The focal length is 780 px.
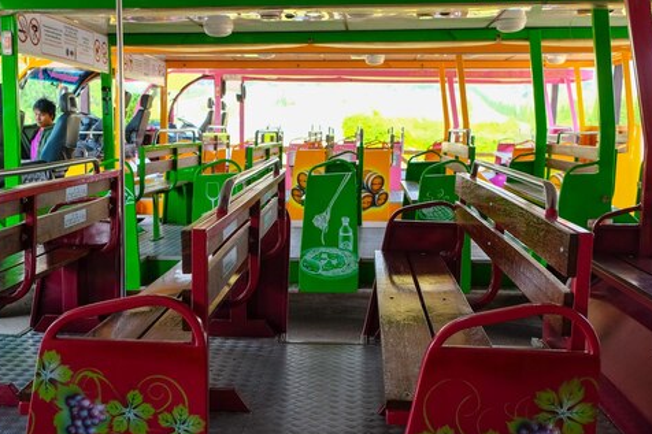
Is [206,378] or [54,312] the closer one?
[206,378]

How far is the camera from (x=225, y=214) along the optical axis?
9.37 feet

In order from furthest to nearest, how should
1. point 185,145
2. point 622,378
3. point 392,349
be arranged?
point 185,145, point 622,378, point 392,349

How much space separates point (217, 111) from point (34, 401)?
41.9ft

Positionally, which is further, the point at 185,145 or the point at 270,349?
the point at 185,145

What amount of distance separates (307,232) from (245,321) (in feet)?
3.64

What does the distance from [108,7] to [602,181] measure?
3.78 m

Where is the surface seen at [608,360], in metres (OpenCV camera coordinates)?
(1.35, 0.69, 3.75)

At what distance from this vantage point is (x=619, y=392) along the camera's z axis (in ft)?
11.5

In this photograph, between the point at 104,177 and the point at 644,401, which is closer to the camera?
the point at 644,401

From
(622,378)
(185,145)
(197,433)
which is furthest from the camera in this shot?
(185,145)

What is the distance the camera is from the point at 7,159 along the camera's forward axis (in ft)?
19.0

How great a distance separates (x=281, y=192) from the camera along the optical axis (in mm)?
5140

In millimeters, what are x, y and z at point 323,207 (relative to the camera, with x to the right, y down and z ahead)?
(-16, -69, 5583)

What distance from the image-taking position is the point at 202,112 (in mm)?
19394

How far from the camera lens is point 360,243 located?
709cm

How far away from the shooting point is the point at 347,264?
220 inches

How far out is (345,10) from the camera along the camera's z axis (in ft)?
19.4

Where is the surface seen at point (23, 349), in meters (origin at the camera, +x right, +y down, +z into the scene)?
(-1.73, 0.76, 4.39)

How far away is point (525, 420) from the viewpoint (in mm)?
2242

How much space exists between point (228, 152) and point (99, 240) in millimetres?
6042

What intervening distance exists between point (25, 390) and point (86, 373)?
399mm

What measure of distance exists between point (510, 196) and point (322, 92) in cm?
1998
